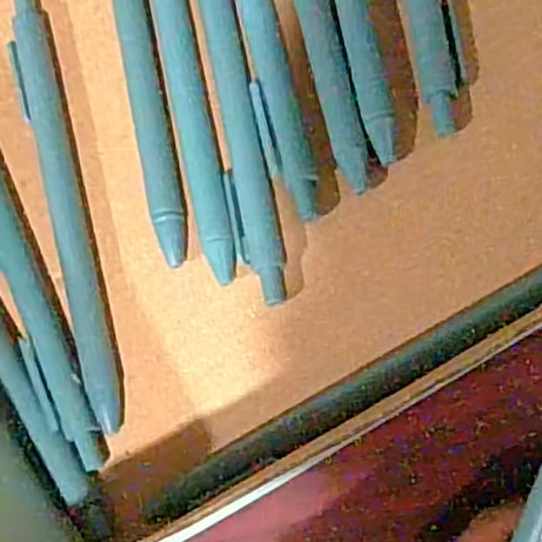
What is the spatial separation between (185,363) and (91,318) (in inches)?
1.29

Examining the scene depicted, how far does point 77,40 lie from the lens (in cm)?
26.6

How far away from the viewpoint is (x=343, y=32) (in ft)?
0.79

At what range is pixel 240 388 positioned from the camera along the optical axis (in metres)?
0.23

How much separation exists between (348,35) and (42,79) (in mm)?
100

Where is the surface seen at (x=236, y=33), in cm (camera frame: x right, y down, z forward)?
(-1.0, -7.1, 24.8)

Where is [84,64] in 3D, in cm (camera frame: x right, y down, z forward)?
(-6.0, -6.6, 26.4)

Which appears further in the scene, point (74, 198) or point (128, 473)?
point (74, 198)

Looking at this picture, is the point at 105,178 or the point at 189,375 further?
the point at 105,178

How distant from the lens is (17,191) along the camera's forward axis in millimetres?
256

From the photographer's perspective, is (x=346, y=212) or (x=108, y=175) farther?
(x=108, y=175)

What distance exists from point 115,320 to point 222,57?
0.09 meters

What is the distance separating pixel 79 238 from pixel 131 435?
0.213ft

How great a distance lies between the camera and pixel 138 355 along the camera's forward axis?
0.24 m

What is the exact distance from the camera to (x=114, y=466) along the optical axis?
0.22m

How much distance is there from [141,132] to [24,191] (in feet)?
0.14

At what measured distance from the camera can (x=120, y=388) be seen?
233 millimetres

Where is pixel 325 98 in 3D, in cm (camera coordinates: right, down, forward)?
(1.6, -5.0, 23.5)

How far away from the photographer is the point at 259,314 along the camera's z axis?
0.756ft

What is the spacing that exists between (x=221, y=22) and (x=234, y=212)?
6.0 cm

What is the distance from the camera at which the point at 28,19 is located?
0.27 m
